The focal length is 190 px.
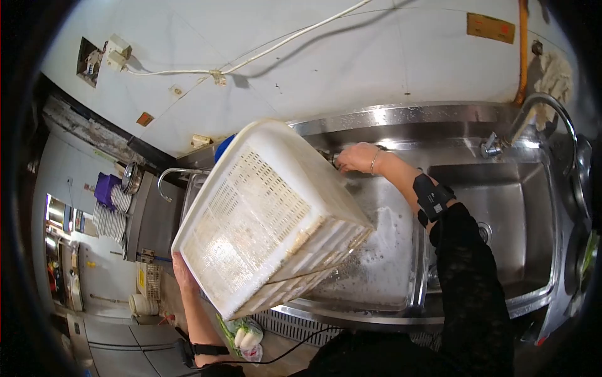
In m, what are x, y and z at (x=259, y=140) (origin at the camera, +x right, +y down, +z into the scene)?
(-0.088, -0.078, 0.313)

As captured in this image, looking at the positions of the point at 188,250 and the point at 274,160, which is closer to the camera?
the point at 274,160

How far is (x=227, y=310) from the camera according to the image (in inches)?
11.47

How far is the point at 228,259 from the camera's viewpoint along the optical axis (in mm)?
301

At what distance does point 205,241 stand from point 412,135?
2.329 ft

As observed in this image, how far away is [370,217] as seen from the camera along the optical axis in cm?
62.1

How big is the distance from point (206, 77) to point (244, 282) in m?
0.54

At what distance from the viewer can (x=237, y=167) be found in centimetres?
31.7

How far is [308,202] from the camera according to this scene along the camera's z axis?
0.859ft

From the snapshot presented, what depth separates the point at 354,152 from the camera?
0.43 meters

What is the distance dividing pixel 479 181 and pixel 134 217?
171.7 cm

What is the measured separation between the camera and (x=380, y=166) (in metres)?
0.40

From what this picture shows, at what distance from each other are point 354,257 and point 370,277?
0.288 ft

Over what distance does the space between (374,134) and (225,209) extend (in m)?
0.53

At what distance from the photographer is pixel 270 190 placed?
28.5cm

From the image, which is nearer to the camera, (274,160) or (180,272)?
(274,160)

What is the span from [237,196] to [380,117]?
0.40 meters

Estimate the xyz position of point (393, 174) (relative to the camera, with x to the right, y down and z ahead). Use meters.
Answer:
(0.162, -0.024, 0.357)

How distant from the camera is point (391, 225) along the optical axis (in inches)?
23.01

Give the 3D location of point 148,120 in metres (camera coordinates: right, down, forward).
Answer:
(-0.747, -0.305, 0.609)
